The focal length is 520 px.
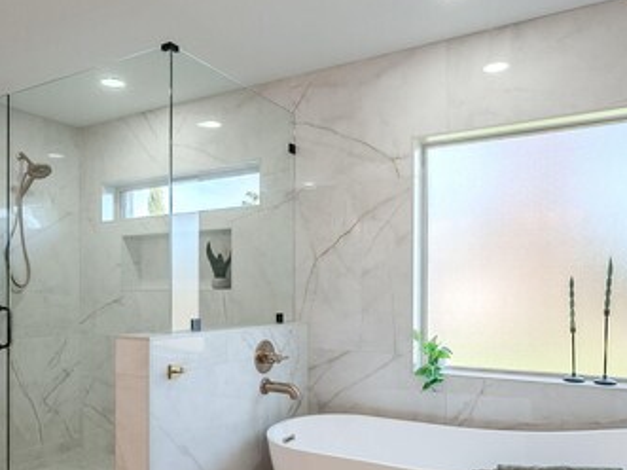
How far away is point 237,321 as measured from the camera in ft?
7.97

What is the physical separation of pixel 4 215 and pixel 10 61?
0.80 meters

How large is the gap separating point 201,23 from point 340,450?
2084mm

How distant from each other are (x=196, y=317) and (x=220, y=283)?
0.26m

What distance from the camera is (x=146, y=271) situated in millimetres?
2218

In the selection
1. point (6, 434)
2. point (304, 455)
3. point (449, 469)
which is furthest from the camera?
point (6, 434)

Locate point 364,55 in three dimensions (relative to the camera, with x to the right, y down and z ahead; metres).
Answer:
(0.26, -0.90, 2.79)

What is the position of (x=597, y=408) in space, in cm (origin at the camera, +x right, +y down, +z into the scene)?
(120, 74, 217)

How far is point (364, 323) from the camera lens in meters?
2.70

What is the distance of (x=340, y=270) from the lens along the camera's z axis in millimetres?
2802

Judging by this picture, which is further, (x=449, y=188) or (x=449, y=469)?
(x=449, y=188)

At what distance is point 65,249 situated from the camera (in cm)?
261

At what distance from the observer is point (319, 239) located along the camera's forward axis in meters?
2.88

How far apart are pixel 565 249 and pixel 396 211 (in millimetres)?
804

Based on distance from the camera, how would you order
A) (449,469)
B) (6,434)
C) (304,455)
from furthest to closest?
(6,434) > (449,469) > (304,455)

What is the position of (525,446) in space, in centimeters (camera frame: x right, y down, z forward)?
(90, 90, 216)

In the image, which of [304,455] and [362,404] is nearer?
[304,455]

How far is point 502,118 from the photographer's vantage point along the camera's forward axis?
249cm

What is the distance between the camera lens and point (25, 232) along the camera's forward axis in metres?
2.73

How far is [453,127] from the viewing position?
2589 mm

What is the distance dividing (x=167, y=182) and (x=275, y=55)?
1.01 metres

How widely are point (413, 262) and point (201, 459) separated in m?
1.37
